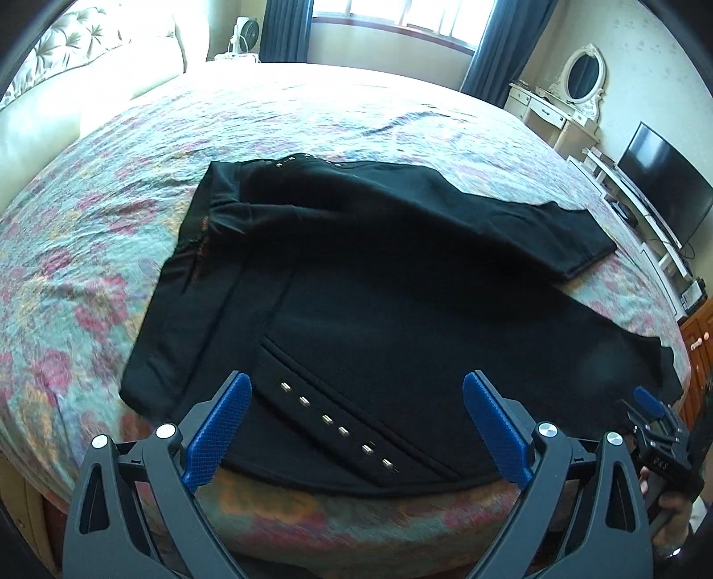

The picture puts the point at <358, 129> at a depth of 0.488 metres.
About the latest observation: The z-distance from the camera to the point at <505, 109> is 2.186 metres.
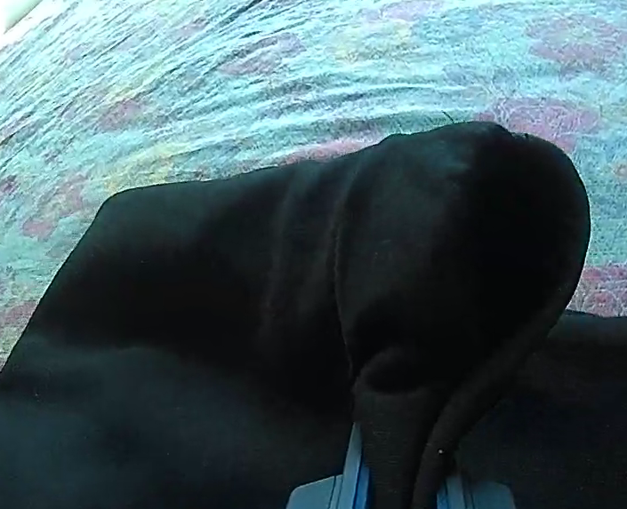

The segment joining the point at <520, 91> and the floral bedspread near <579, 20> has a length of 0.112 metres.
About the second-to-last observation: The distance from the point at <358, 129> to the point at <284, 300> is 0.447 metres.
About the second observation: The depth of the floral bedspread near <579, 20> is 0.370 metres.
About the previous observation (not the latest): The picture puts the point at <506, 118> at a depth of 1.147 metres.
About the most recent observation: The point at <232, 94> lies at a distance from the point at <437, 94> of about 0.189 metres.
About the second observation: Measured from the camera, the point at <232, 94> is 0.464 metres away.
